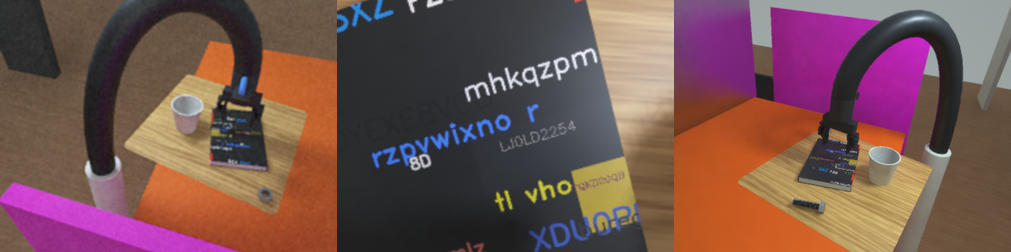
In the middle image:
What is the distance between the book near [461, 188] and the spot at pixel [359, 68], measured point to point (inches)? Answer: 2.7 in
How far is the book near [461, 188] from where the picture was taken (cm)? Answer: Looks like 18.2 cm.
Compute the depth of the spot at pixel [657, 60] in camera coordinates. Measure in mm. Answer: Somewhere near 198 mm.
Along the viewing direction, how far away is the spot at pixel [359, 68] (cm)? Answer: The spot at pixel [359, 68] sits about 17.1 cm away.
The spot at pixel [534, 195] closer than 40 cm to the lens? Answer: yes
